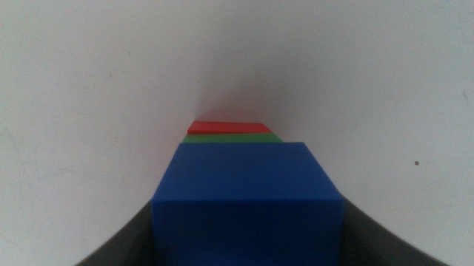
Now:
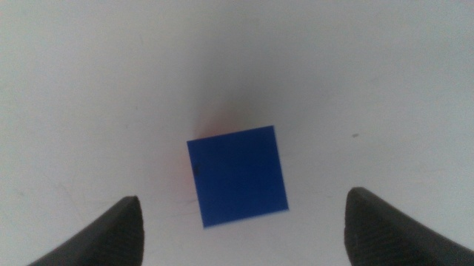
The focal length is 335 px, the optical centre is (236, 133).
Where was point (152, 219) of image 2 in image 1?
[121, 205]
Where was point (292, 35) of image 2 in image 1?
out of view
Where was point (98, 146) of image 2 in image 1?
[69, 93]
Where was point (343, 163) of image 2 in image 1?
[389, 195]
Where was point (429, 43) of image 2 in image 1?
out of view
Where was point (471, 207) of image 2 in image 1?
out of view
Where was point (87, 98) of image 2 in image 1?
[65, 22]
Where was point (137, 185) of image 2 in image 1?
[110, 157]
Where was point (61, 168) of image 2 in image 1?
[14, 110]
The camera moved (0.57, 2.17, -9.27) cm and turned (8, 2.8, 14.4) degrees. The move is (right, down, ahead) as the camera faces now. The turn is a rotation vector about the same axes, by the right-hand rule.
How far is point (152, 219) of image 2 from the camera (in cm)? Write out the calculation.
Same point in image 1: (121, 205)
Lens distortion: small
Corrected for the turn = (121, 205) rotated by (-8, -2.8, -14.4) degrees = (126, 288)
Parallax in y = 288 - 219 = 69 px
Pixels from centre = 288 - 133 = 155 px
Depth = (focal length × move down - pixels from centre × move ahead) / parallax = (335 × 2.17 - 155 × (-9.27)) / 69 = (726.95 - (-1436.85)) / 69 = 2163.8 / 69 = 31.4 cm
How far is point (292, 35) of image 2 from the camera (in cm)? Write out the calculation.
Same point in image 1: out of view, so can't triangulate
Depth ≈ 34.5 cm
